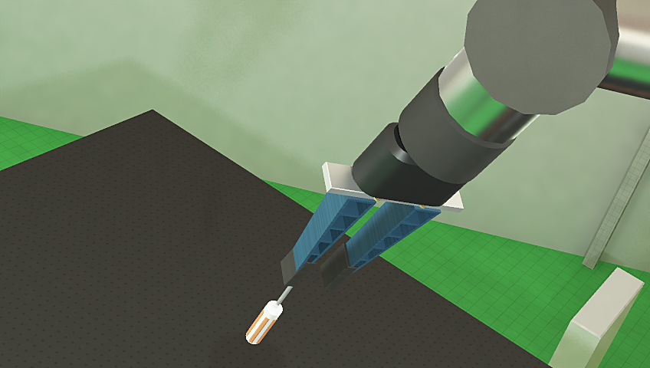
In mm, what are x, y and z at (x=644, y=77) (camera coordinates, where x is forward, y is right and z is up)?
(473, 154, 52)

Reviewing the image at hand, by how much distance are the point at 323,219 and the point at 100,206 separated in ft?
2.46

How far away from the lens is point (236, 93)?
2.98 meters

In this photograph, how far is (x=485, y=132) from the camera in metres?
0.53

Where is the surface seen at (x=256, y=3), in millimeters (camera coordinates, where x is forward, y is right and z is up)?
(2807, -197, 519)

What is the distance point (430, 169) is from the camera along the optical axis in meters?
0.56

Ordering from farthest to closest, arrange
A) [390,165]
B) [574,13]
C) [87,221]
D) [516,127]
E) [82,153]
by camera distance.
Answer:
[82,153] > [87,221] > [390,165] > [516,127] > [574,13]

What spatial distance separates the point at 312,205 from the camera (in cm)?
309.3

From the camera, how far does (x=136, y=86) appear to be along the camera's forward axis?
2984 millimetres

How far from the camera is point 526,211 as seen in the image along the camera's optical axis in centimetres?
314.1

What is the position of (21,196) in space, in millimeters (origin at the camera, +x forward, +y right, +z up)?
(1299, -404, -17)

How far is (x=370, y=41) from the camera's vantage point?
284.8 cm

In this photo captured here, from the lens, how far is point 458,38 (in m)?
2.83

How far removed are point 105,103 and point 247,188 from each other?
5.588 feet

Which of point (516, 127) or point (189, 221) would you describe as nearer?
point (516, 127)

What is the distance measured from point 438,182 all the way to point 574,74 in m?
0.14

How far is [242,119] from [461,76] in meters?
2.52

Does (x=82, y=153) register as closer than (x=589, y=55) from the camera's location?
No

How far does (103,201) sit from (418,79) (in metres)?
1.71

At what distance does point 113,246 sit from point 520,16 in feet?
2.91

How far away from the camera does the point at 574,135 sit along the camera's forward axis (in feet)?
9.76

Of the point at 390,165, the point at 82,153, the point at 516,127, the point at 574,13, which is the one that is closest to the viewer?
the point at 574,13
